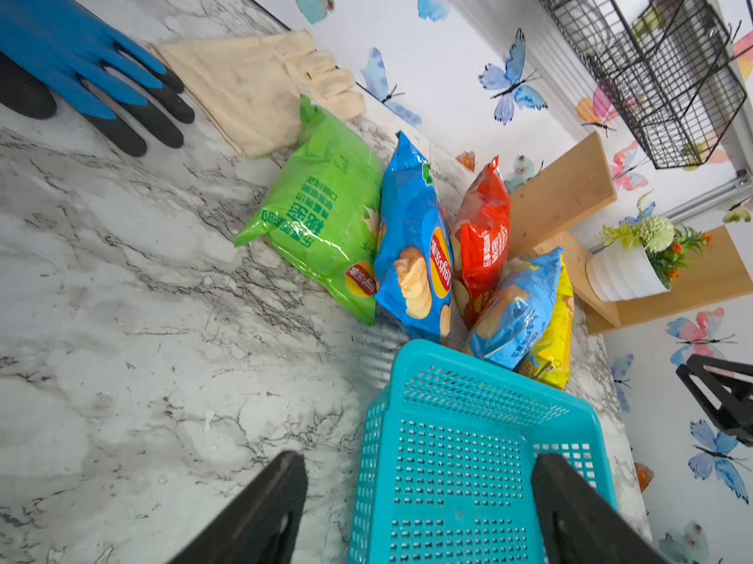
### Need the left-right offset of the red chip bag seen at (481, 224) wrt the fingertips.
Right 0.080 metres.

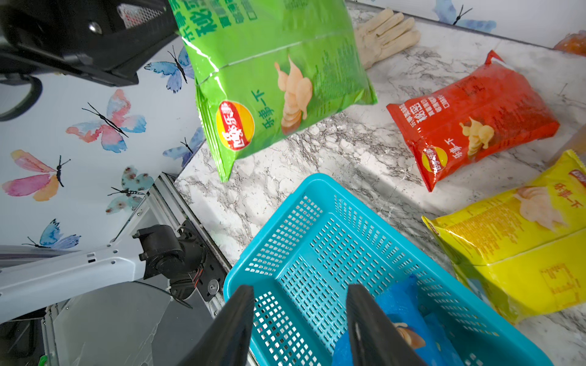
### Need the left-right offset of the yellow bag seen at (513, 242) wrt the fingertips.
Right 0.281 metres.

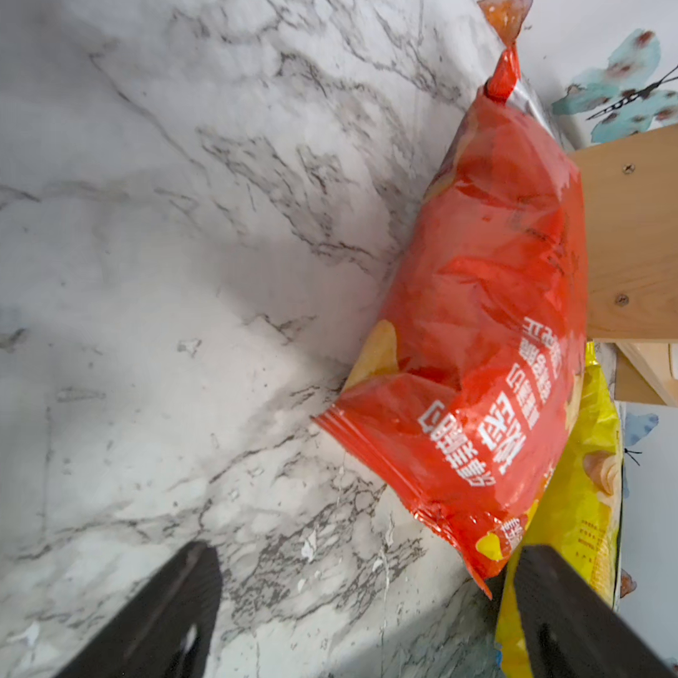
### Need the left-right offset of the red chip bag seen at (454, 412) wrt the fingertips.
Right 0.027 metres.

